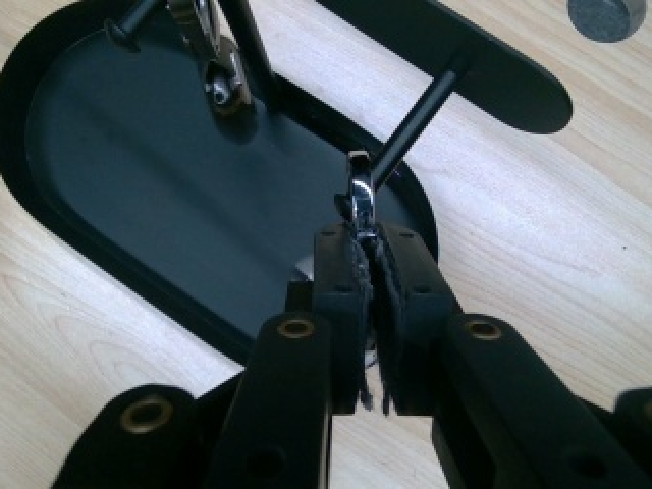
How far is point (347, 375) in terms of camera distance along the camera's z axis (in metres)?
0.081

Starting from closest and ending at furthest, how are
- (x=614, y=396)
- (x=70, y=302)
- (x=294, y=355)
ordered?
(x=294, y=355) < (x=614, y=396) < (x=70, y=302)

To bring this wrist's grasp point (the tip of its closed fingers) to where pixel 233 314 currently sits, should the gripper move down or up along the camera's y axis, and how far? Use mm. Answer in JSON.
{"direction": "down", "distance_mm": 39}

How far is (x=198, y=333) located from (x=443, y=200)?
17.7 cm

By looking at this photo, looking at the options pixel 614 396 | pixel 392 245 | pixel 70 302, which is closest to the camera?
pixel 392 245

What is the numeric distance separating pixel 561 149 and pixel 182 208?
247 millimetres

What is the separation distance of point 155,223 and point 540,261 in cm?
24.8

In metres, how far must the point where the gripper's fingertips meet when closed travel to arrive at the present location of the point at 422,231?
0.175

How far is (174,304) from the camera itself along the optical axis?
0.929 ft

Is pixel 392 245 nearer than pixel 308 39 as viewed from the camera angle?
Yes

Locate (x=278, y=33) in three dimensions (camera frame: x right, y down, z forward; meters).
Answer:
(-0.032, -0.141, 0.294)

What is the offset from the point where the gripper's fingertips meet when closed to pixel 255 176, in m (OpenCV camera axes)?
(-0.055, -0.051, 0.175)

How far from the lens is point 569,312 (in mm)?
275

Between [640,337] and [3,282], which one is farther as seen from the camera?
[3,282]

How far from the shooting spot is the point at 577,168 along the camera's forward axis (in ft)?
0.920

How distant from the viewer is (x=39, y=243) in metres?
0.295

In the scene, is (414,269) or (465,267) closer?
(414,269)

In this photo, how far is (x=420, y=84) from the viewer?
288 mm

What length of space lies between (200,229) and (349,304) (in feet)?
0.738

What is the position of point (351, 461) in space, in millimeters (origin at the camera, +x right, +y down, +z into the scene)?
(16, 135, 275)

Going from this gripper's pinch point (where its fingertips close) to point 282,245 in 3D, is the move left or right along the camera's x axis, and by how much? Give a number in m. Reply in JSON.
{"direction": "left", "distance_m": 0.037}

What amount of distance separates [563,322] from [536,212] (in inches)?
2.78

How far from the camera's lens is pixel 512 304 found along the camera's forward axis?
0.909 ft

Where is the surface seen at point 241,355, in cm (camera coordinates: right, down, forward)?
(-5.3, 6.9, 27.7)

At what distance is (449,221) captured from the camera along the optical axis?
282 mm

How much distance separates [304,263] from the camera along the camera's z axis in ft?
0.925

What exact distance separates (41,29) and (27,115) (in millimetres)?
58
